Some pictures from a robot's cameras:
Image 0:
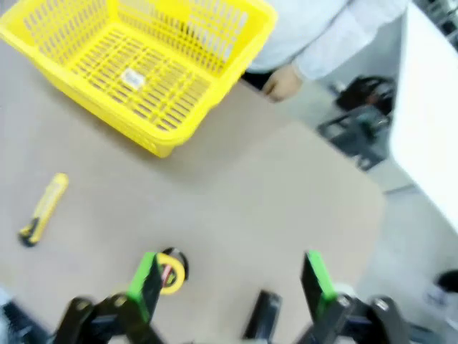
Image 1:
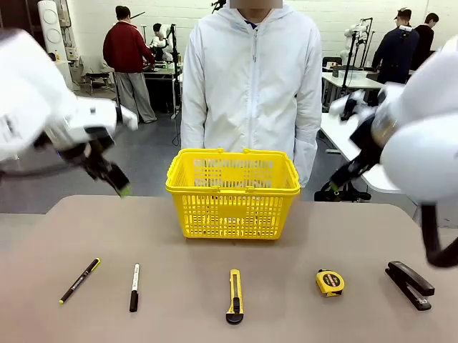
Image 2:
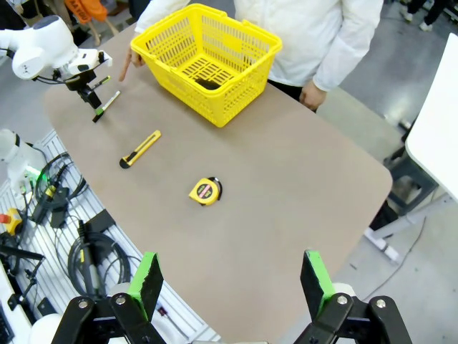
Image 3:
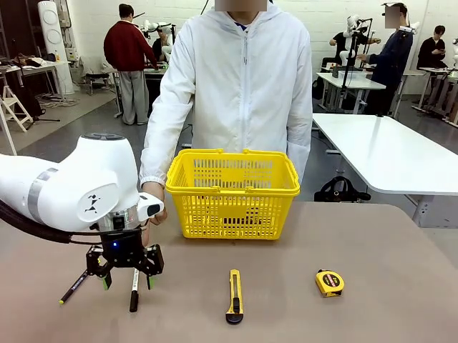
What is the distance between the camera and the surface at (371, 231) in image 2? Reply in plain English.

The depth is 55.5 inches.

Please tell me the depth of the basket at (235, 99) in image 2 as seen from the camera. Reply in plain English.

Depth: 24.7 inches.

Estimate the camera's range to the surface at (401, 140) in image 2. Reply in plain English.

Estimated at 67.3 inches.

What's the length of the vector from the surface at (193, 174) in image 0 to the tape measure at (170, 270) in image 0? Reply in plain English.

About 6.4 inches.

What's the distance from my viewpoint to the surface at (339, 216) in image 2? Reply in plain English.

Roughly 23.1 inches from the viewpoint.

